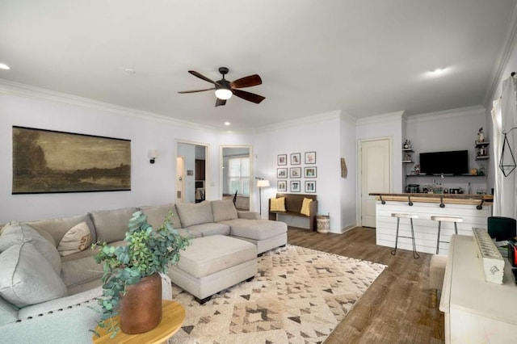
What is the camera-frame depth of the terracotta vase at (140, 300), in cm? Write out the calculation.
Opposite edges: (141, 278), (141, 333)
Physical span across the view: about 25.8 cm
Apparent span = 333 - 278 = 55 px
Focal length: about 240 px
Depth = focal length * physical span / apparent span = 240 * 25.8 / 55 = 112.6 cm
